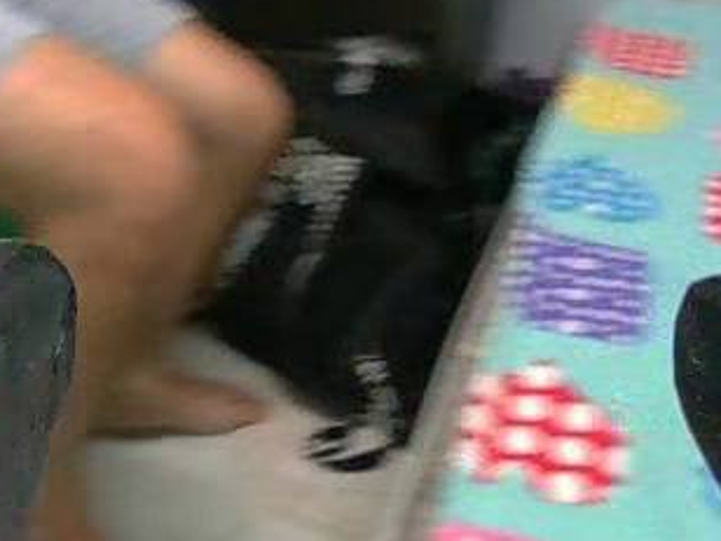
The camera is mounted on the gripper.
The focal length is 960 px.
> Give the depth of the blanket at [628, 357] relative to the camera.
70.7 centimetres
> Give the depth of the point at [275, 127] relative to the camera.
91.5 centimetres
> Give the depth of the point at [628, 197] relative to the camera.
89.7 centimetres
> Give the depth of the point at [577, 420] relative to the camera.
64.9 centimetres
